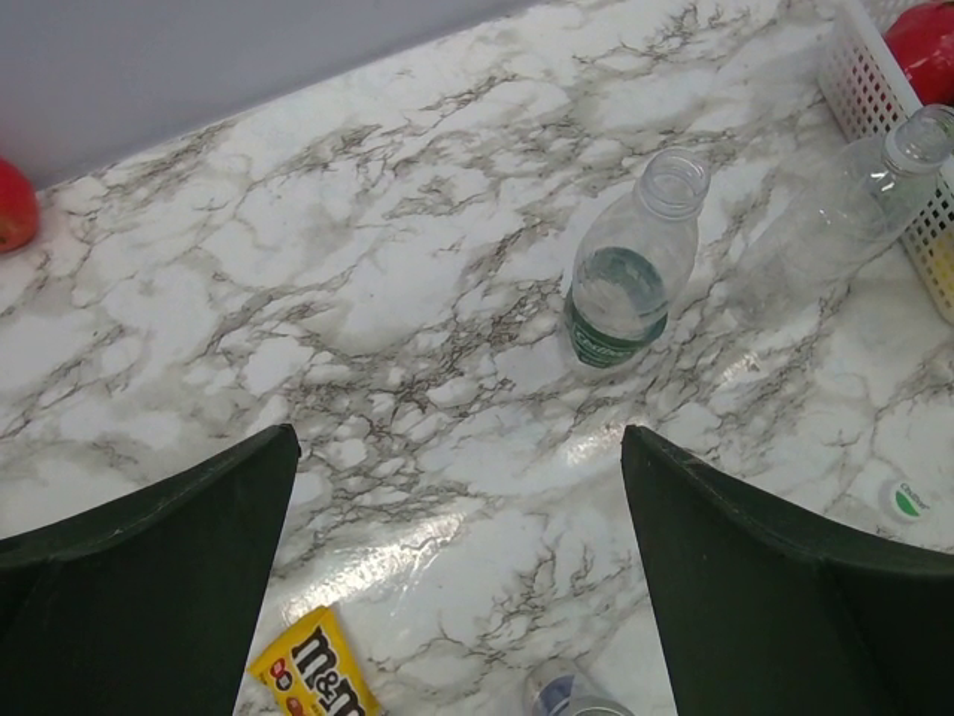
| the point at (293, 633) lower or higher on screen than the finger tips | Lower. |
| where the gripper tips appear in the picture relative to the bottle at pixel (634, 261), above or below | Below. |
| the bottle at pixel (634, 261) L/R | Right. |
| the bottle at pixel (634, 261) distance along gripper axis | 15.2 cm. |
